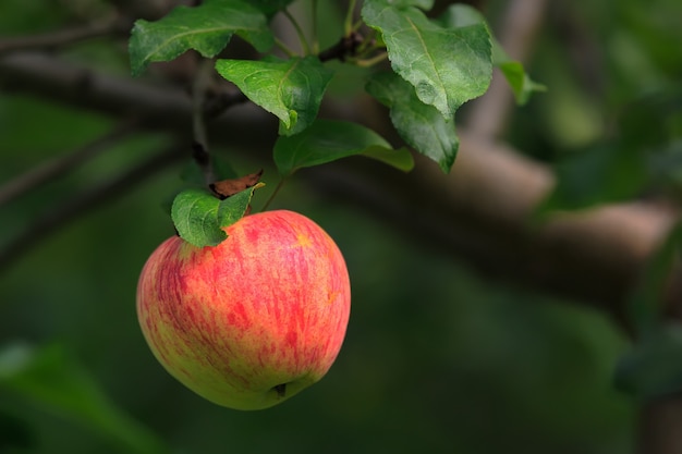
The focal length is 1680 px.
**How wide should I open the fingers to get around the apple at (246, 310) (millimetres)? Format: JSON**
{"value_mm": 72}

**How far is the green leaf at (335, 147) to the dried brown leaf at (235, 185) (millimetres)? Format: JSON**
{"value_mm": 41}

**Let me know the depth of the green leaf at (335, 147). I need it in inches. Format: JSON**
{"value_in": 23.8}

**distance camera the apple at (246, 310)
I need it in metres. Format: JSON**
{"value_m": 0.563}

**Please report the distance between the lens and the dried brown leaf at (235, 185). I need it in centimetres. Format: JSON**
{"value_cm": 58.8}

